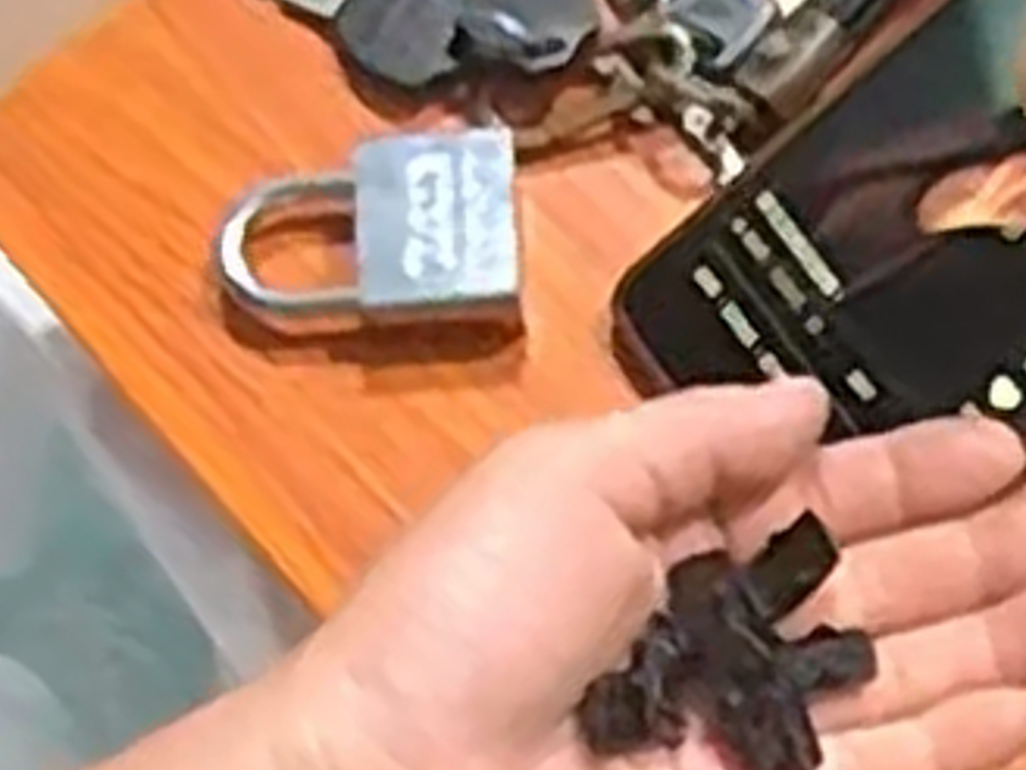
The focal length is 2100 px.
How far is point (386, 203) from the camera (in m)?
0.413
